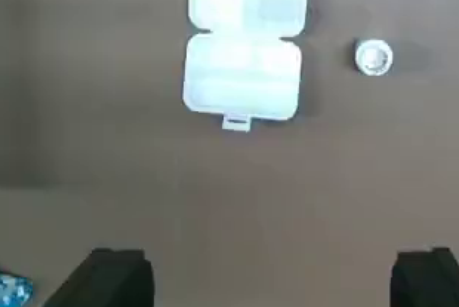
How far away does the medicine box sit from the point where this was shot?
54.3 cm
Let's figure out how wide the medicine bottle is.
3.5 cm
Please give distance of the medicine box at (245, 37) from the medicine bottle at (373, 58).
12.3 cm
